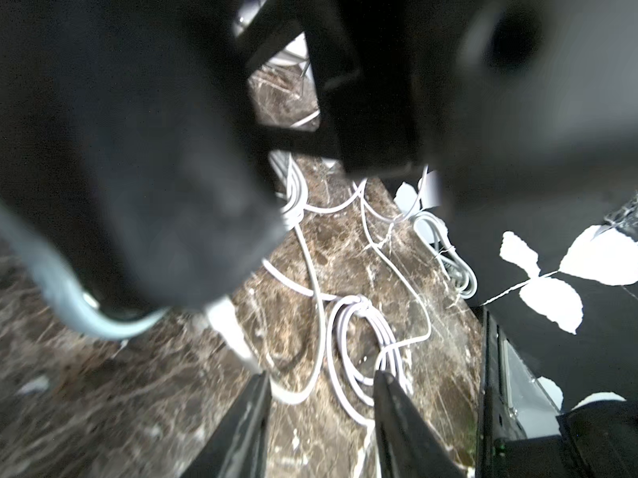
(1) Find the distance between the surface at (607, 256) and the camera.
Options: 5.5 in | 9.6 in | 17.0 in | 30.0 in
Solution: 17.0 in
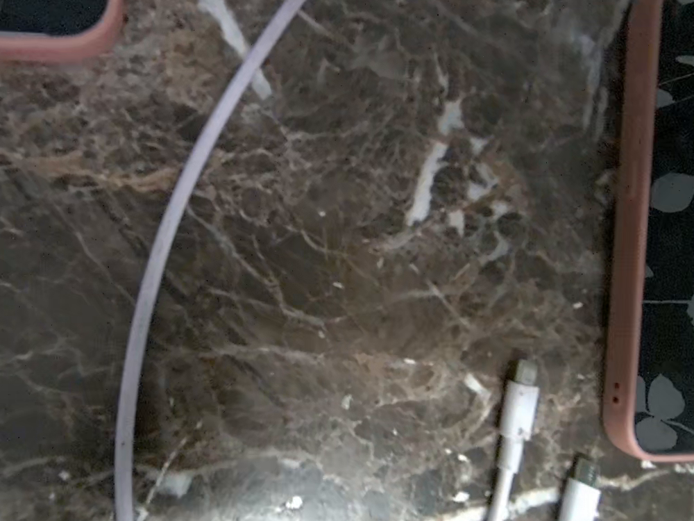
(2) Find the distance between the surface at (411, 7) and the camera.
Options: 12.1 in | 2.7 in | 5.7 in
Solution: 5.7 in
